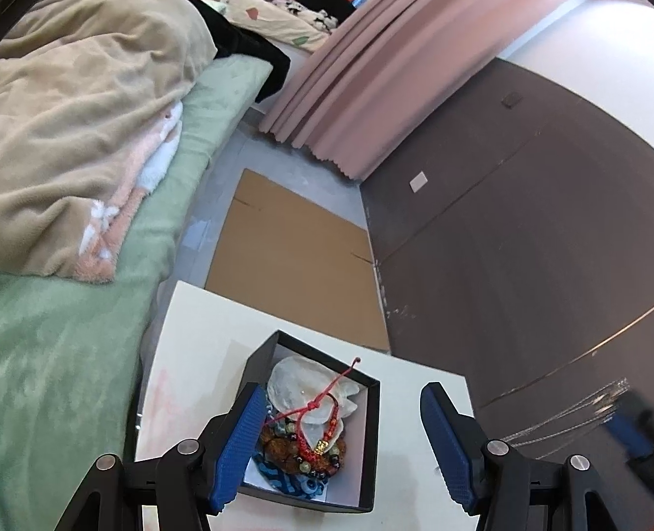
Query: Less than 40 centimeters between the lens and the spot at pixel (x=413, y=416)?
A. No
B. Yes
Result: B
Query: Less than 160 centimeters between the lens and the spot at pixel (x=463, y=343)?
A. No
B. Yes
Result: B
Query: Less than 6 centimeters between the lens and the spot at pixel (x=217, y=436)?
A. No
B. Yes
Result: A
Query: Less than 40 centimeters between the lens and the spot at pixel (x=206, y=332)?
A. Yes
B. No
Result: A
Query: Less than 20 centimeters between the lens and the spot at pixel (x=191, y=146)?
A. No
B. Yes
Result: A
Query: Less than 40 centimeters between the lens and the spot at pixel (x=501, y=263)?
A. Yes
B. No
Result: B
